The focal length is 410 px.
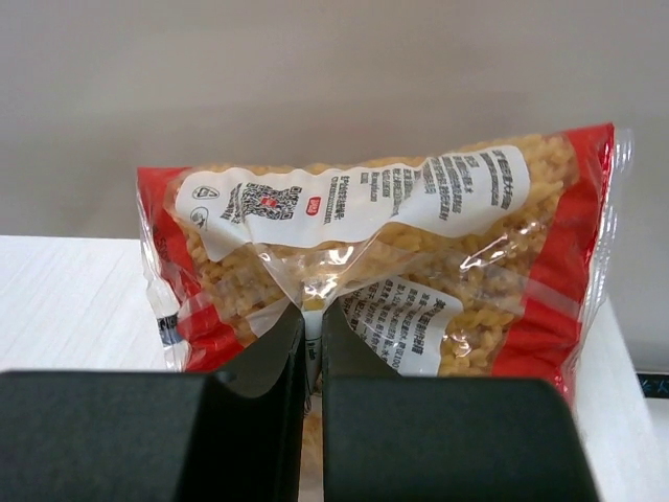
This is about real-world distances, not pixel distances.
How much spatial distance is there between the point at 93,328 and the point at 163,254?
0.16m

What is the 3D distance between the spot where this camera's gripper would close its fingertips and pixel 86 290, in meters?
0.21

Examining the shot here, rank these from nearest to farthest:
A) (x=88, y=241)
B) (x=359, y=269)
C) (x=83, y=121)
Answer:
(x=359, y=269)
(x=88, y=241)
(x=83, y=121)

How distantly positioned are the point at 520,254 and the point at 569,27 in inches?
8.66

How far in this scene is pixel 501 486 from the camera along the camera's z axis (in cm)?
2.9

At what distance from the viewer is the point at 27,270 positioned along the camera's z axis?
30.2cm

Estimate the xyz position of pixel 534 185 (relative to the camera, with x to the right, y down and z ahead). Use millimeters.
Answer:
(62, -22, 126)

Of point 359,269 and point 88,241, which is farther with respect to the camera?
point 88,241

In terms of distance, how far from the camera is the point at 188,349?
151mm

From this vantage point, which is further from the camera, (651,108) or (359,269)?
(651,108)

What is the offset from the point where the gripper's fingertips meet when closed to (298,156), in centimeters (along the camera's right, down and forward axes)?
(-2.6, -10.7, 21.6)

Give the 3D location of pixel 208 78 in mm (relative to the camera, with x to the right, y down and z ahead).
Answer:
(-100, -141, 321)

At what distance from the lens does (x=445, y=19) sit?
0.894ft

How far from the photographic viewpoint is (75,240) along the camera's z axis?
1.047 ft

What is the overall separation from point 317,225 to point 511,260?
0.07 meters

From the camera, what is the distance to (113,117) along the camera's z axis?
358 millimetres

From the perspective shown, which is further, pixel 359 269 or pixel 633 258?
pixel 633 258

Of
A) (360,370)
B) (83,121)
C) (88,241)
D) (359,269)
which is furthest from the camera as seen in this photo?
(83,121)

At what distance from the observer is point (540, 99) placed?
30.3 cm

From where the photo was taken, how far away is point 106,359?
24.2cm

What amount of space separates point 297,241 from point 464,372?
79 millimetres

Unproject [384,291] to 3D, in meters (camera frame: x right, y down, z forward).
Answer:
(0.015, 0.010, 0.124)

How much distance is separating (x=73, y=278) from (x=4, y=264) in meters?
0.07

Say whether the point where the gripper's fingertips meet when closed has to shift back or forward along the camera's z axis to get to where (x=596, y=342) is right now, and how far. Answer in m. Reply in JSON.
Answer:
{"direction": "forward", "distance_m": 0.069}

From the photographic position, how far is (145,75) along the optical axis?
0.33 metres

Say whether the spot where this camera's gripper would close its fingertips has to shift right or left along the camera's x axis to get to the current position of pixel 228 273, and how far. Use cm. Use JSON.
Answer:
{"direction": "left", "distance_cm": 2.7}
